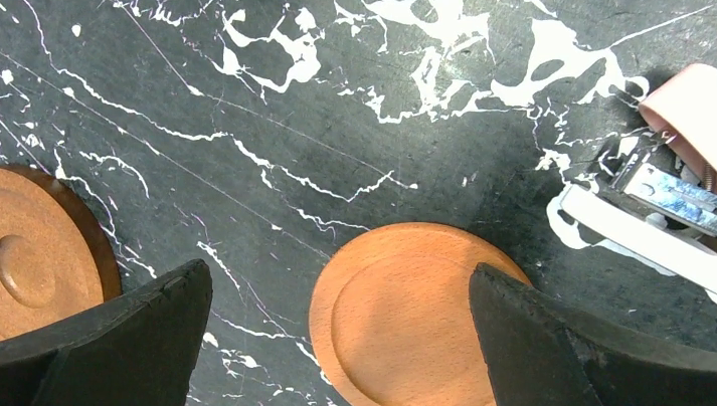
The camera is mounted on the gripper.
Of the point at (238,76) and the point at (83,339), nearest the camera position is the point at (83,339).
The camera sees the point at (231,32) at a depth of 6.4 in.
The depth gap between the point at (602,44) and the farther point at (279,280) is 2.0 in.
